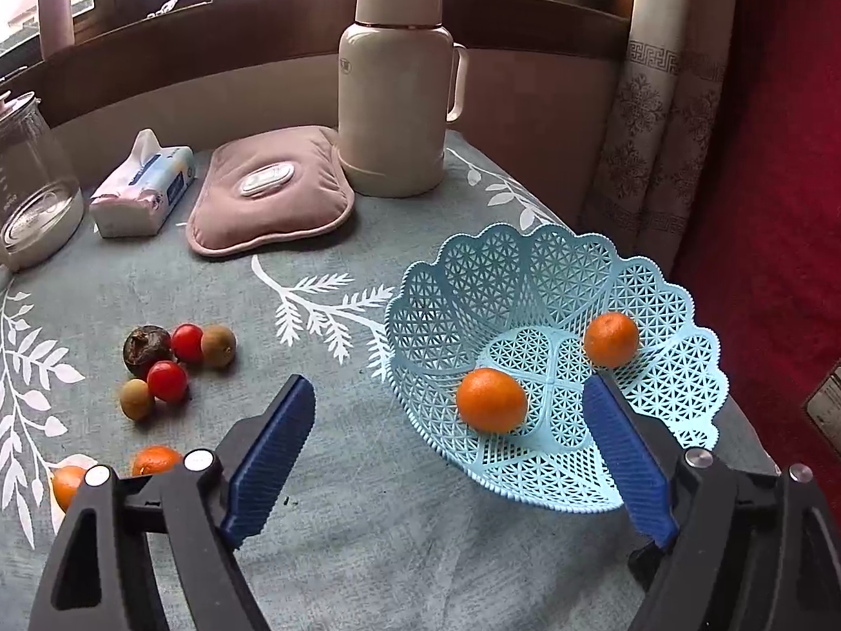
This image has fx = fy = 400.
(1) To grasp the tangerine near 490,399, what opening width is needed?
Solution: Just about 4.0 cm.
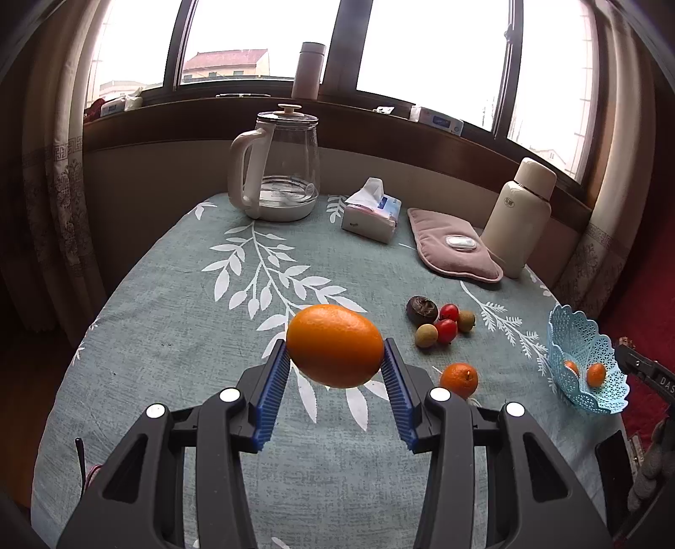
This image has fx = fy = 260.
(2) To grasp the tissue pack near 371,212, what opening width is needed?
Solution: Just about 9.8 cm.
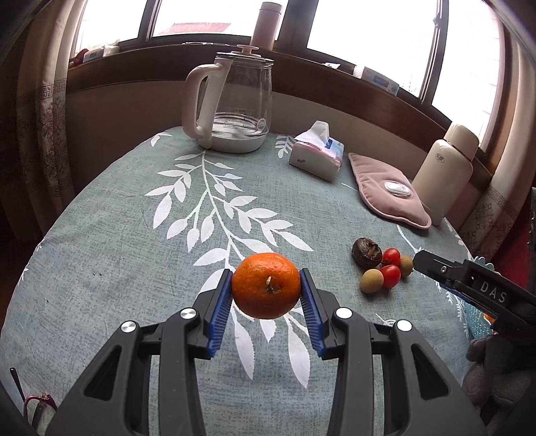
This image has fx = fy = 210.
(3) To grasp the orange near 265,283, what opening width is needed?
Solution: Just about 3.7 cm.
